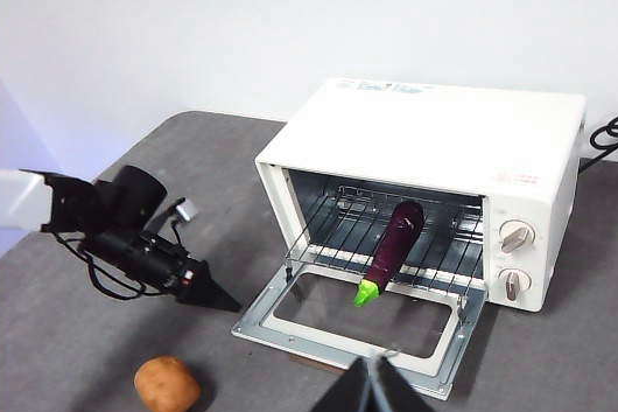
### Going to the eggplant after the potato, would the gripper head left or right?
Right

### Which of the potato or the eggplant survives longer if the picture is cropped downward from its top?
The potato

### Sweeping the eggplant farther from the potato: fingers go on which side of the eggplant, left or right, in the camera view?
Left

